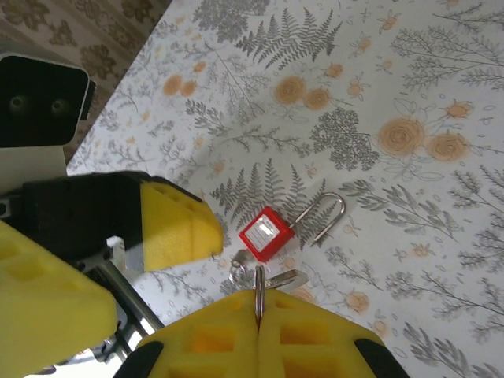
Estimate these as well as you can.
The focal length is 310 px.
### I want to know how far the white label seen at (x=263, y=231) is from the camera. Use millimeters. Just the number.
314

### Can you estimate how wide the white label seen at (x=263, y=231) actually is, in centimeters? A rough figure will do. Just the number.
3

